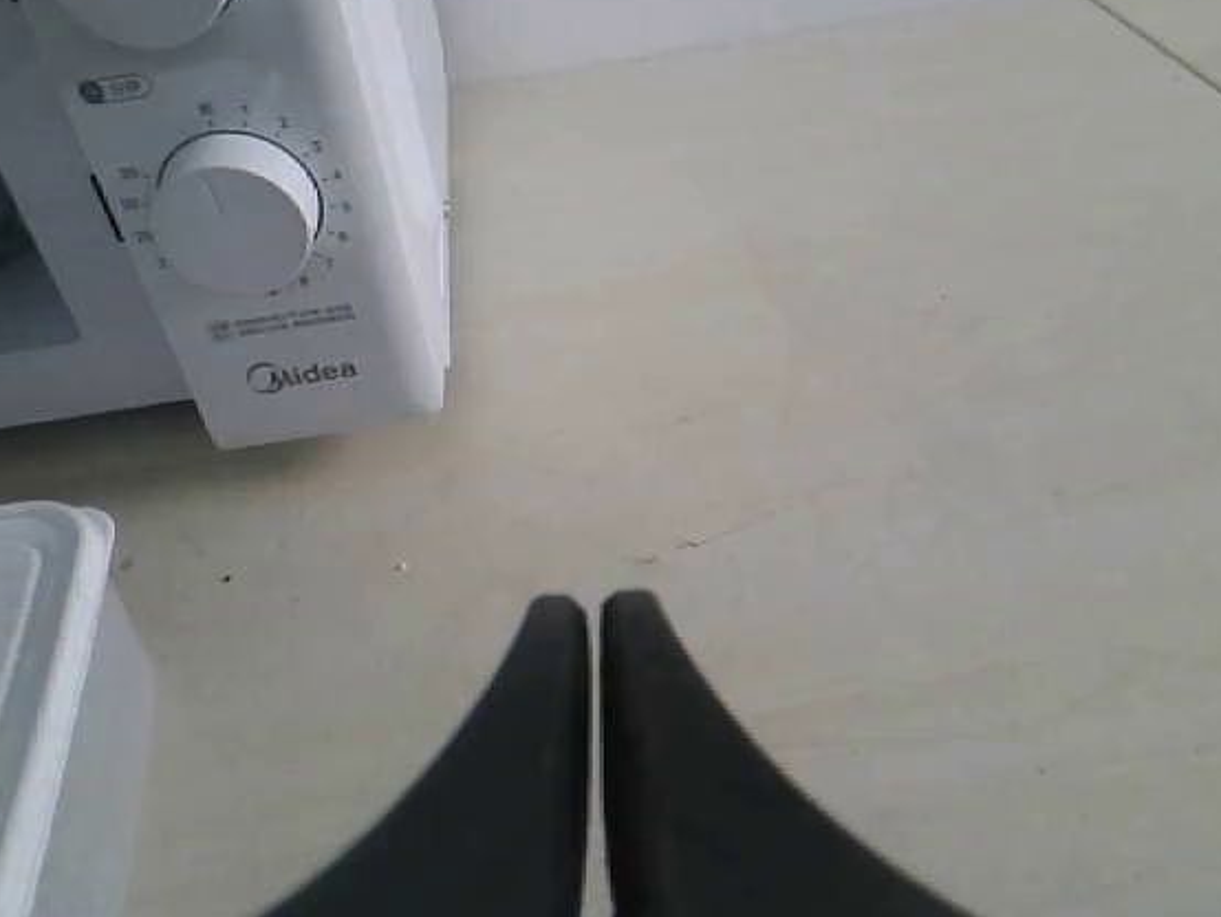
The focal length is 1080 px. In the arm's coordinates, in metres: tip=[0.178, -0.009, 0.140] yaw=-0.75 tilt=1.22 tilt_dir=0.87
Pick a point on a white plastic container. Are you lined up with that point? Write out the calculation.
White plastic container: pixel (23, 684)
Spot straight below the gripper: below the picture
Offset right in the picture ≈ -0.151 m
Offset up in the picture ≈ 0.085 m
Picture right, in the arm's axes = (cos(yaw), sin(yaw)) = (cos(-0.75), sin(-0.75)) = (0.732, -0.682)
Picture up, in the arm's axes = (-sin(yaw), cos(yaw)) = (0.682, 0.732)
Move = offset right × picture right + offset up × picture up = -0.151 × (0.732, -0.682) + 0.085 × (0.682, 0.732) = (-0.053, 0.165) m
New position = tip + move = (0.178, -0.009) + (-0.053, 0.165) = (0.125, 0.156) m
Length of the move = √((-0.053)² + 0.165²) = 0.173 m
Lined up (within 0.02 m)? 0.173 ≥ 0.02, so no
